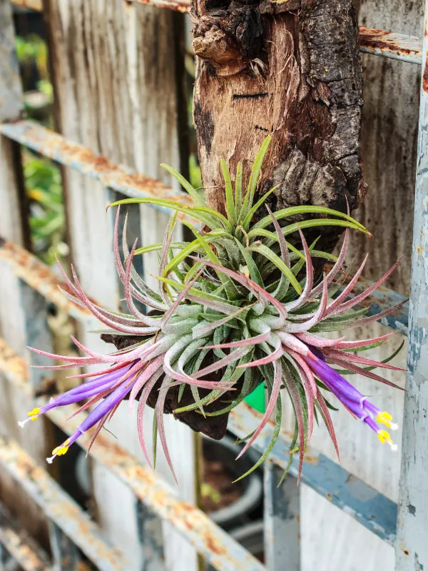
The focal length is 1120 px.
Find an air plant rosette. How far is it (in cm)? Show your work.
Pixel: (230, 325)
Edge pixels: (50, 368), (395, 265)
Size in pixels = √((395 - 50)² + (368 - 265)²) = 360 px
Physical size ≈ 15.3 cm
Depth = focal length · physical size / size in pixels = 1120 · 15.3 / 360 = 47.6 cm
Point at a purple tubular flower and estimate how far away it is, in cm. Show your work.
Pixel: (80, 393)
Edge pixels: (18, 423), (133, 363)
Size in pixels = √((133 - 18)² + (423 - 363)²) = 130 px
Physical size ≈ 5.5 cm
Depth = focal length · physical size / size in pixels = 1120 · 5.5 / 130 = 47.4 cm
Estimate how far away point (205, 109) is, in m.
0.508
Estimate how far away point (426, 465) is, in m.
0.497
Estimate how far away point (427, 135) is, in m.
0.462
